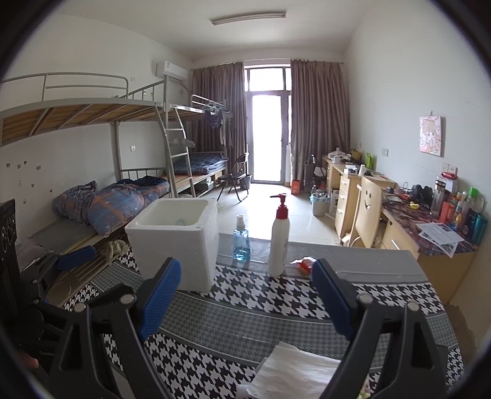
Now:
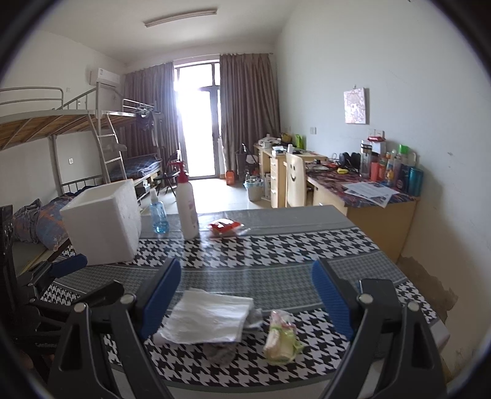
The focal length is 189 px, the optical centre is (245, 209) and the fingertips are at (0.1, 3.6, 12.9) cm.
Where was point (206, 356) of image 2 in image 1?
out of view
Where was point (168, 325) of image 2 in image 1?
[255, 381]
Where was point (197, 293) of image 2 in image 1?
[289, 351]
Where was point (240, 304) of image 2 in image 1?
[331, 368]
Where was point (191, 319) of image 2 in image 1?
[282, 379]
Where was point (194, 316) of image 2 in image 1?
[286, 376]
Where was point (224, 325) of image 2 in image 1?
[317, 390]
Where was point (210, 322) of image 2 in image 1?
[303, 385]
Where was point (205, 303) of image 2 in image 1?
[297, 362]
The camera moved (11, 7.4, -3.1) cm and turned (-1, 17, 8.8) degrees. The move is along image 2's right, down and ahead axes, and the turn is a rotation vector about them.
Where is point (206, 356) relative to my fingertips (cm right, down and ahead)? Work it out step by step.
In image 1: out of view, so can't triangulate
Depth by eye ≈ 18.3 cm
Right of the camera ≈ -5.0 cm
Down from the camera ≈ 18.9 cm
Offset = (right, down, depth) - fingertips = (-5.0, 18.9, 18.3) - (0.1, 3.6, 12.9) = (-5.1, 15.3, 5.4) cm
Is that point where the fingertips would close? no
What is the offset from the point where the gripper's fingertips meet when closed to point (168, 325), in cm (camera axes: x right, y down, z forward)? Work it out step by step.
In image 1: (255, 381)
Lens distortion: too large to triangulate
Depth by eye ≈ 22.1 cm
Right of the camera ≈ -11.4 cm
Down from the camera ≈ 17.0 cm
Offset = (right, down, depth) - fingertips = (-11.4, 17.0, 22.1) - (0.1, 3.6, 12.9) = (-11.5, 13.4, 9.2) cm
Is that point where the fingertips would close? no
